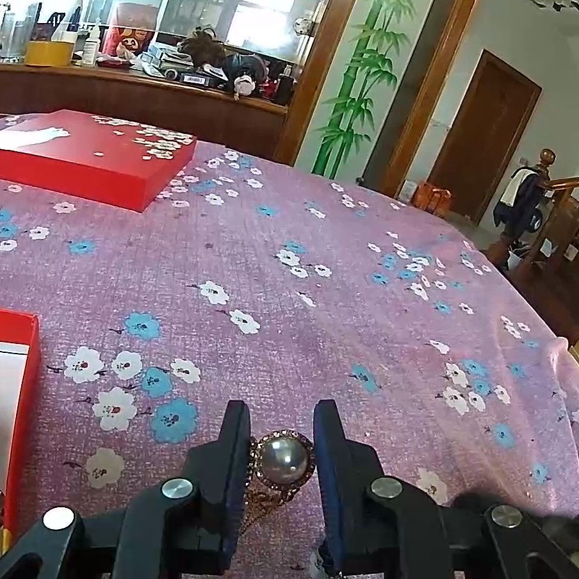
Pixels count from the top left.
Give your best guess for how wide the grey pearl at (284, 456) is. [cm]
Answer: roughly 1.4 centimetres
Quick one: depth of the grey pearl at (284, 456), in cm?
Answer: roughly 10.6 centimetres
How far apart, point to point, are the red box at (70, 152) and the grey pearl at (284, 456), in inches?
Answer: roughly 15.5 inches
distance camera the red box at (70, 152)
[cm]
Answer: roughly 35.0 centimetres
